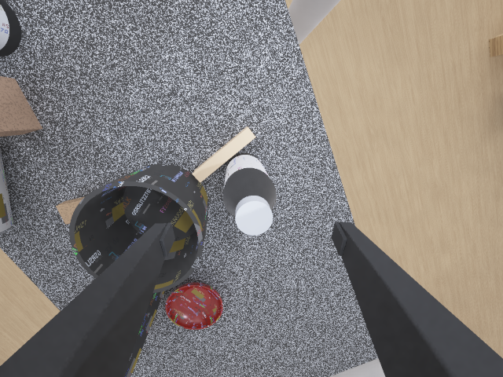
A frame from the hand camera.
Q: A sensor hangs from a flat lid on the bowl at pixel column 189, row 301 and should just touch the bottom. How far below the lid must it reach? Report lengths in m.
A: 0.021 m
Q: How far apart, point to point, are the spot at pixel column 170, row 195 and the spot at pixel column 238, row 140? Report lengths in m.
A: 0.117 m
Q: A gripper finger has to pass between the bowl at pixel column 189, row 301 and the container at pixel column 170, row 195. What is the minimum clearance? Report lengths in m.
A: 0.067 m
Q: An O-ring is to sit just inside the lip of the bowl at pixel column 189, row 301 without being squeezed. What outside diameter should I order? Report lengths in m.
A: 0.089 m
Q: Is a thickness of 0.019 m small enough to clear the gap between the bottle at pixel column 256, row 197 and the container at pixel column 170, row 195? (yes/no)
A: Yes
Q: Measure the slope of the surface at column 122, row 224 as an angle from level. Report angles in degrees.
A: 86°
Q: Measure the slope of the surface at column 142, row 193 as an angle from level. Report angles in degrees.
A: 0°
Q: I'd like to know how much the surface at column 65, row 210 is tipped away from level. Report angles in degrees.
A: 0°
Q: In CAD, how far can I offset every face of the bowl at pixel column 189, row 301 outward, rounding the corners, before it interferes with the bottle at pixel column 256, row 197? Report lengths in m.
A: 0.167 m
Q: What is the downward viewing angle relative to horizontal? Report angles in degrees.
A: 72°
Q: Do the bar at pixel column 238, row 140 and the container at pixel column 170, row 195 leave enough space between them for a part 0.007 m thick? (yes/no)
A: No
